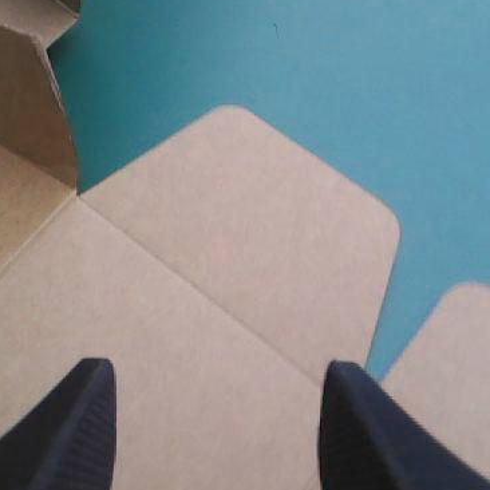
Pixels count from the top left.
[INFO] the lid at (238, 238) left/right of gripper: right
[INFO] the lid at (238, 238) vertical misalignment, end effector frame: 6.1 centimetres down
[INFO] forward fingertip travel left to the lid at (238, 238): 24.2 centimetres
